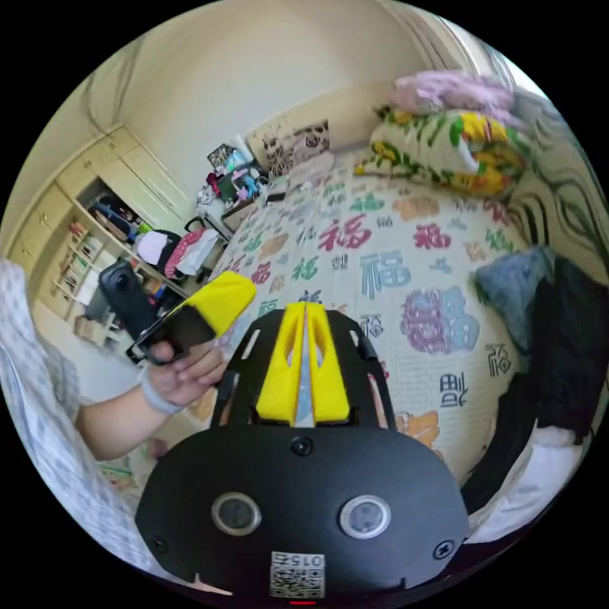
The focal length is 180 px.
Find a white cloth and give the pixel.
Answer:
(539, 469)

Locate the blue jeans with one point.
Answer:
(512,283)

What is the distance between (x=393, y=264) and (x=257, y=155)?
1.718m

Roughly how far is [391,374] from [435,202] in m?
0.568

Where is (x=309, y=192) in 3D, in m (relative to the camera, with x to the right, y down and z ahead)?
(0.020, -0.644, 0.879)

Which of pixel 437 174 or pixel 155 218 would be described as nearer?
pixel 437 174

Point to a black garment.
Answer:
(568, 355)

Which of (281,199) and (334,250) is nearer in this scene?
(334,250)

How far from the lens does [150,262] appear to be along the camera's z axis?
1.185m

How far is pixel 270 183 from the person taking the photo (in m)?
1.241

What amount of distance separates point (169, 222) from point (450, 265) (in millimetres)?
2599

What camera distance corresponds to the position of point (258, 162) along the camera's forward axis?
1.339 meters

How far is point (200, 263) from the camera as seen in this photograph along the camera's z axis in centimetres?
120.4

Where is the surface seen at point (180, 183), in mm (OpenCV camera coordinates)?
(-1646, -1630, 1654)

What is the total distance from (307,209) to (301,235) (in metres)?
0.220

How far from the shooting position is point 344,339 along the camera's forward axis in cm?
8.9

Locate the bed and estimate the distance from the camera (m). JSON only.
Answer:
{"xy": [380, 254], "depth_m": 0.438}

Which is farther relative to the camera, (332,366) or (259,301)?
(259,301)

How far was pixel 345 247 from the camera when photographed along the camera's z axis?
0.511 meters

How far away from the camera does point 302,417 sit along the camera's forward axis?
323 mm

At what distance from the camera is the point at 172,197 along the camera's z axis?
163.6 cm
